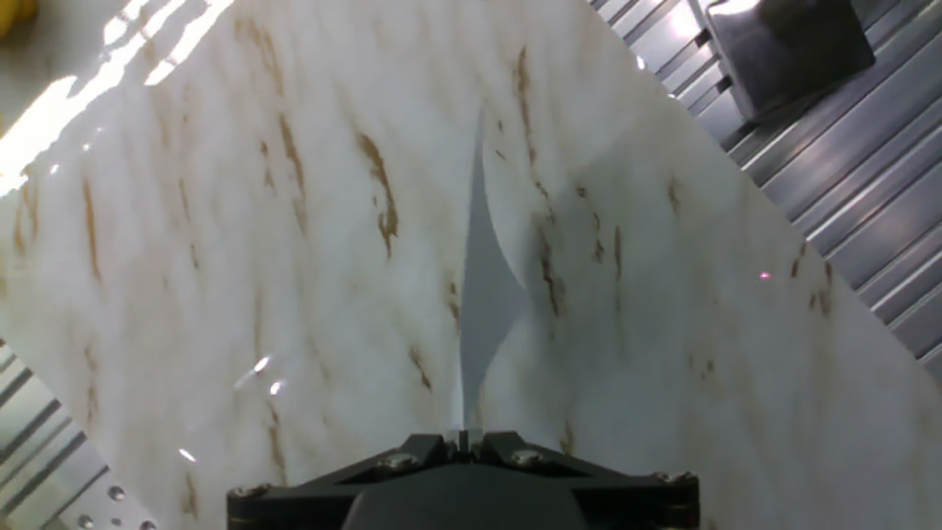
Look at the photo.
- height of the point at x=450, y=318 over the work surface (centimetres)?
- Roughly 0.0 cm.
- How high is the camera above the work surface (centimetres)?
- Roughly 57.4 cm.
